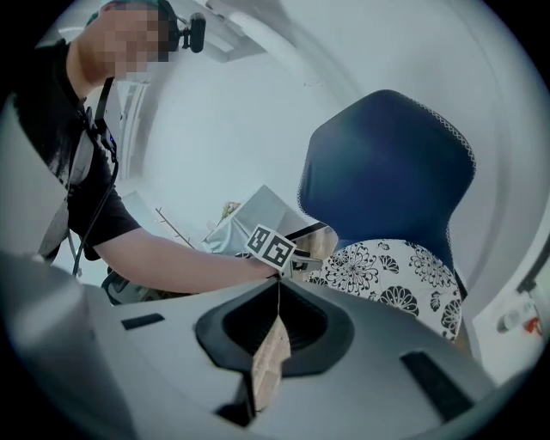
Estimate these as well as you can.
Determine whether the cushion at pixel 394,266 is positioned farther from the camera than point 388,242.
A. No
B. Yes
A
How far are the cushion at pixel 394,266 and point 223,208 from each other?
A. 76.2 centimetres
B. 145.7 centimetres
B
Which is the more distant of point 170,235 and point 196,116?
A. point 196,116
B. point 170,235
B
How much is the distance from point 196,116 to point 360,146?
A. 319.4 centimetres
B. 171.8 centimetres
B
